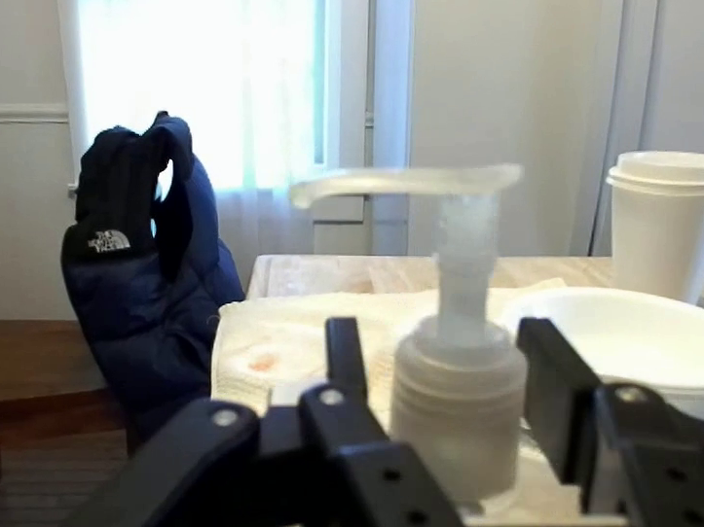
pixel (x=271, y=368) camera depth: 17.4 in
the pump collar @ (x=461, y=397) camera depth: 5.7 in
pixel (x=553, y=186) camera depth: 62.1 in
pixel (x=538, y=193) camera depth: 62.3 in
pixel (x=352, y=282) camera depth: 25.2 in
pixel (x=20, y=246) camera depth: 85.6 in
